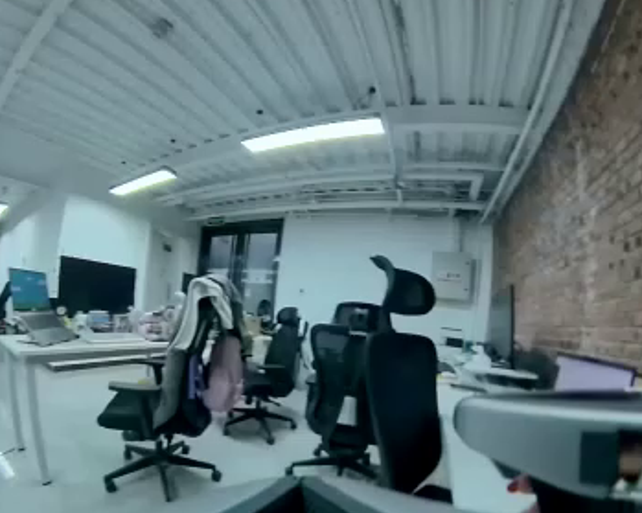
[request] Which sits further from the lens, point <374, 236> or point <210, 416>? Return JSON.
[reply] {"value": "point <374, 236>"}
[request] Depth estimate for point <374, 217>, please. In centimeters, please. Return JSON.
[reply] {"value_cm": 395}
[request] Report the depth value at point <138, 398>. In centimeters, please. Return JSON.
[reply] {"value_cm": 92}
